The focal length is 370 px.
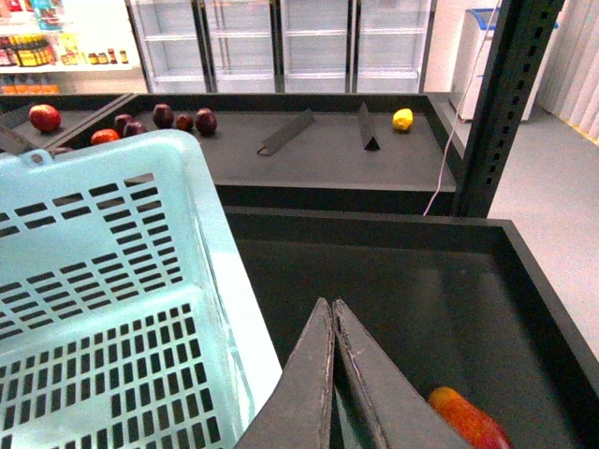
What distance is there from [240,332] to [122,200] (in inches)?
8.79

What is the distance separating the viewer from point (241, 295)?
0.21 meters

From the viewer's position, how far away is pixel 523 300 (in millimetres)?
632

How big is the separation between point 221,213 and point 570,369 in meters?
0.53

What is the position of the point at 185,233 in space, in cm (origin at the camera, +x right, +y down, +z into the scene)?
(-11.7, 0.5, 38.2)

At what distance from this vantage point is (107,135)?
44.08 inches

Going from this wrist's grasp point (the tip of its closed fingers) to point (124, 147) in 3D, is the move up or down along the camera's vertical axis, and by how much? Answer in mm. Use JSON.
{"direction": "up", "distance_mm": 92}

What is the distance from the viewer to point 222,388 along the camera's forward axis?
1.206 ft

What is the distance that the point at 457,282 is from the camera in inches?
27.74

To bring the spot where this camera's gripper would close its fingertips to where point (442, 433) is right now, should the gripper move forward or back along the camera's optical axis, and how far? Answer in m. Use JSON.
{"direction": "back", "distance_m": 0.042}

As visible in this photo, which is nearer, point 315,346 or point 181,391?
point 315,346

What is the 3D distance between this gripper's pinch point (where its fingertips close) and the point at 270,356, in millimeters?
93

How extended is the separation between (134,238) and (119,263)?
0.04 m

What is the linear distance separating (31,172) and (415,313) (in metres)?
0.58

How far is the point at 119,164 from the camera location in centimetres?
32.0

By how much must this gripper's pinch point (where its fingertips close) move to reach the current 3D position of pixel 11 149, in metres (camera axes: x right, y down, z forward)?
(-0.232, -0.084, 0.187)

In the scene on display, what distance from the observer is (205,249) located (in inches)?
10.31

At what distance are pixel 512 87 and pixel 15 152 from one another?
2.307 feet

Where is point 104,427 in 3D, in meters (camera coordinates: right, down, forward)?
(-0.182, 0.185, 0.344)

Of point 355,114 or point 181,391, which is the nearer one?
point 181,391

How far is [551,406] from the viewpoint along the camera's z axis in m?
0.50

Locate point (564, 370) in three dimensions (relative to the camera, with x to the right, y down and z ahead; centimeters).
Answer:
(36.8, 19.7, 51.2)

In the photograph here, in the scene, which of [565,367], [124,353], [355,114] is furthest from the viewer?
[355,114]

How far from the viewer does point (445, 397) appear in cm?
48.4

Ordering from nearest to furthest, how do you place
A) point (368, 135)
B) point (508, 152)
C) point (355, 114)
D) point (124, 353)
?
1. point (124, 353)
2. point (508, 152)
3. point (368, 135)
4. point (355, 114)

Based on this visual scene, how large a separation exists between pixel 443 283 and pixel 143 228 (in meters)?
0.55
